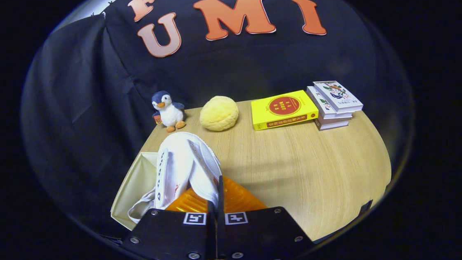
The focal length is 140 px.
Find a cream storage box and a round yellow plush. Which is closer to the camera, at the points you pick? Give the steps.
Cream storage box: pixel (132, 186), depth ~ 28.9 cm
Round yellow plush: pixel (219, 113), depth ~ 52.6 cm
Depths: 28.9 < 52.6
Closer: cream storage box
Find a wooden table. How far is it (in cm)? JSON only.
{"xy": [310, 162], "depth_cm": 33.6}
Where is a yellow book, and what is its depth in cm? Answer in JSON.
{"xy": [283, 109], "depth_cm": 50.1}
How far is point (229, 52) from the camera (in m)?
0.625
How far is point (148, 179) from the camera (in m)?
0.346
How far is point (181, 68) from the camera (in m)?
0.760
